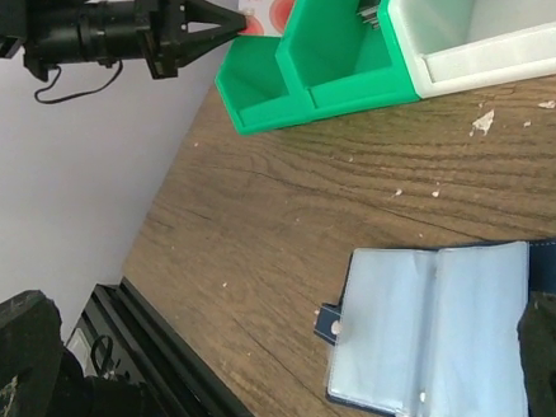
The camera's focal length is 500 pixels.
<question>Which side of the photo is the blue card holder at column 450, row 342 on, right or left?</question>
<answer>right</answer>
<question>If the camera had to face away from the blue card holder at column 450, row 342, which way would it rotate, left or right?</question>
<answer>left</answer>
